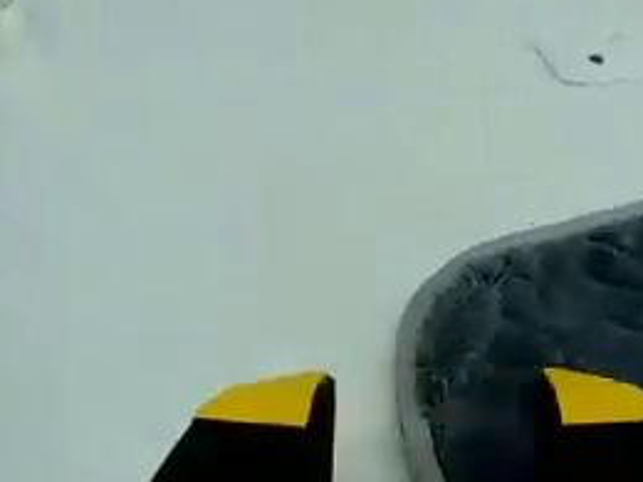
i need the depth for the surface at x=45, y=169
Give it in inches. 9.9 in.
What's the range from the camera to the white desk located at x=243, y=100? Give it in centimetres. 27.1 cm.
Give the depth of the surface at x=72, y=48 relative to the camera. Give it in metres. 0.333 m.
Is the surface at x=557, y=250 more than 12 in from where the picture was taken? Nope.
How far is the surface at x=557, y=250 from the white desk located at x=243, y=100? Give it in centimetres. 17.6 cm.
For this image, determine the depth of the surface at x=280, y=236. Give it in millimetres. 213 mm.
